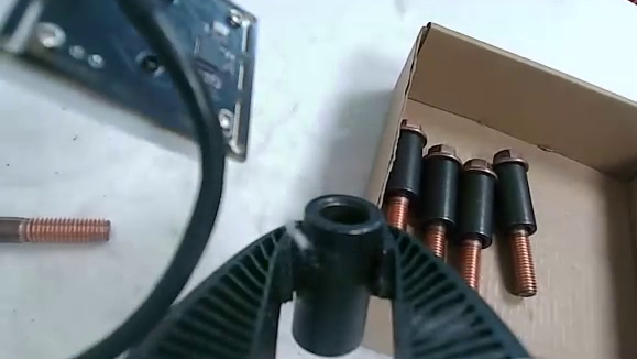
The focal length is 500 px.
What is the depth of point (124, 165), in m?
0.22
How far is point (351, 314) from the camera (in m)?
0.13
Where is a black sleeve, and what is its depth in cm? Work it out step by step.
Pixel: (336, 289)
Opposite edges: (341, 355), (343, 195)
Apparent size = √((343 - 341)² + (355 - 195)²) = 160 px
Actual size ≈ 4.3 cm
Depth = focal length × actual size / apparent size = 500 × 4.3 / 160 = 13.4 cm
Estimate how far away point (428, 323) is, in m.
0.09
